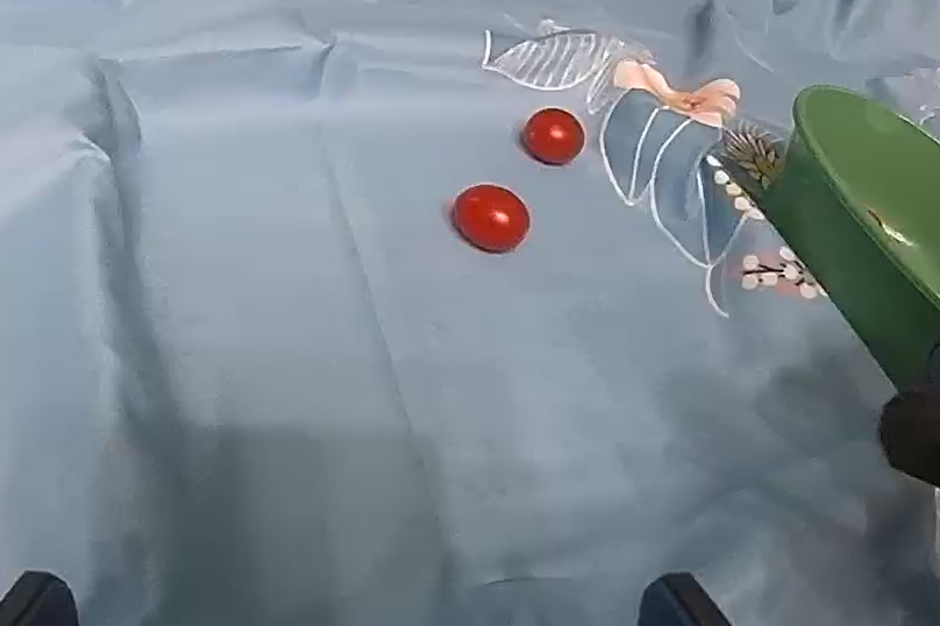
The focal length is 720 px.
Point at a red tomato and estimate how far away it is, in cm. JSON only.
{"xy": [490, 217], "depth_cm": 26.9}
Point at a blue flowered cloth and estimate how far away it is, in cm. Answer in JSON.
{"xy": [44, 237], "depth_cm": 21.1}
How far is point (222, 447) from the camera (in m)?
0.206
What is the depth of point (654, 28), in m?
0.458
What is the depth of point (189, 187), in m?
0.270
